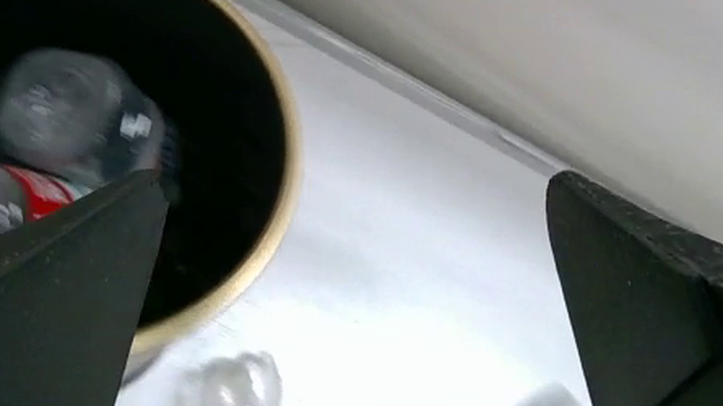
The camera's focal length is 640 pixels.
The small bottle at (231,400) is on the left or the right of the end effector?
left
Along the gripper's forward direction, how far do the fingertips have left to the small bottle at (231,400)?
about 0.049 metres
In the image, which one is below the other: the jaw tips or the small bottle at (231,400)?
the small bottle at (231,400)
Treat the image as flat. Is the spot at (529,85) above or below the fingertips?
above
